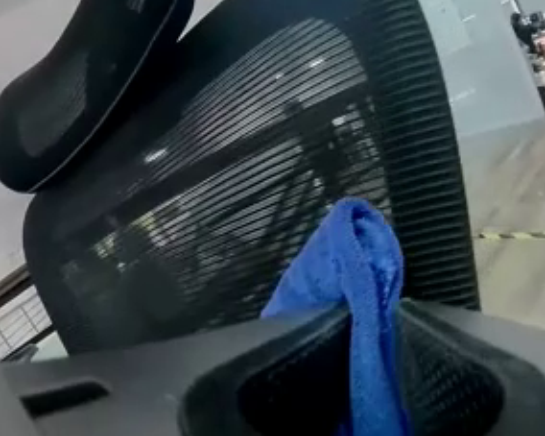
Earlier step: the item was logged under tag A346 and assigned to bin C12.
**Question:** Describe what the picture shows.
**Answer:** A gripper at the bottom of the view holds a blue cloth in front of a black mesh office chair.

**Question:** Does the chair at pixel (x=254, y=150) lie farther from the camera than the surface at (x=119, y=258)? Answer yes or no.
**Answer:** No.

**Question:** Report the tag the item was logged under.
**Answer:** The item was logged under tag A346.

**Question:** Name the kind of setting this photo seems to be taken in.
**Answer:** An indoor workspace

**Question:** Please report the distance between the lens and the surface at (x=494, y=31). In meters, please. Digits only.
**Answer:** 1.928

**Question:** From where this photo was taken, how far away is the blue cloth at pixel (x=352, y=266)? In meters, please. Digits only.
**Answer:** 0.100

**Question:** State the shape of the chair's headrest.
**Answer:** Curved, with rounded ends

